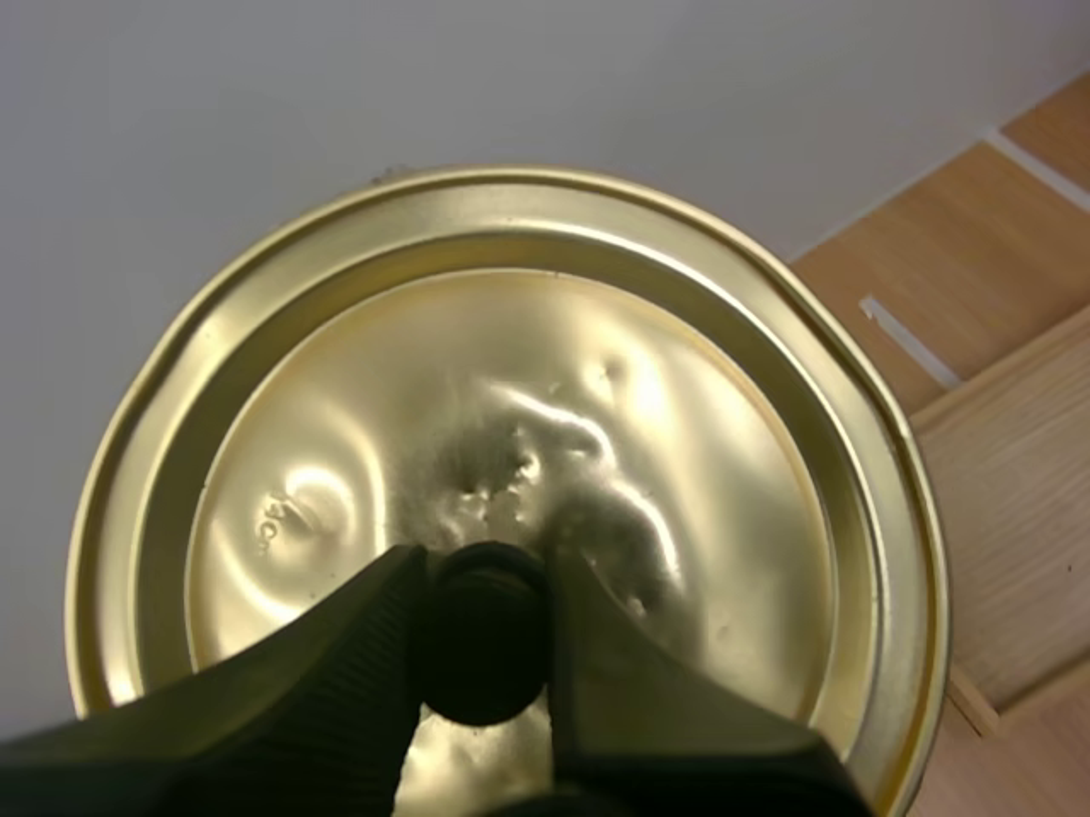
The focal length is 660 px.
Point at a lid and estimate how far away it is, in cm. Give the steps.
Position in the image: (464, 356)
Edges: (116, 414), (936, 517)
Size in the image = √((936 − 116)² + (517 − 414)²) = 826 px
Physical size ≈ 16.1 cm
Depth = focal length × physical size / size in the image = 660 × 16.1 / 826 = 12.9 cm
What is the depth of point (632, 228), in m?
0.13
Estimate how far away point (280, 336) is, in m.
0.14
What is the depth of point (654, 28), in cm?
27.3
